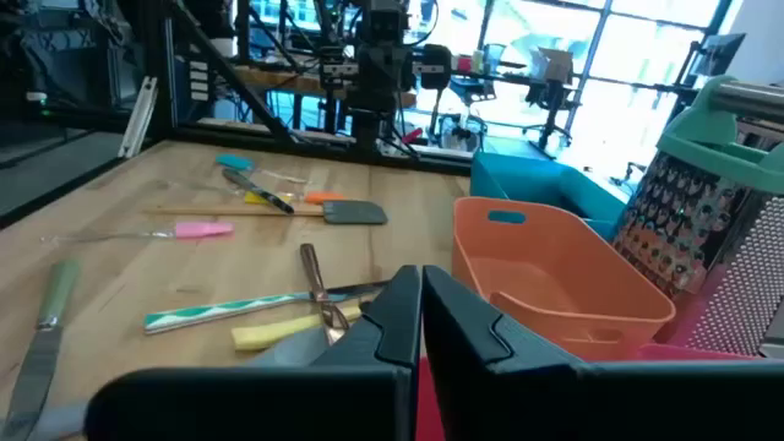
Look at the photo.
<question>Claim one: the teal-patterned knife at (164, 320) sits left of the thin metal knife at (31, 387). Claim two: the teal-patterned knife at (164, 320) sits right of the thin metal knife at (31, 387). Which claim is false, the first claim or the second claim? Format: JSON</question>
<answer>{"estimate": "the first claim"}</answer>
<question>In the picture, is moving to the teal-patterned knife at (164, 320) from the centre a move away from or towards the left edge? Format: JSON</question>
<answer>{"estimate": "towards"}</answer>
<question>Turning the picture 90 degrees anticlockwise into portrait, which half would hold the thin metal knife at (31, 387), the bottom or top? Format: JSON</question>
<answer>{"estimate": "bottom"}</answer>
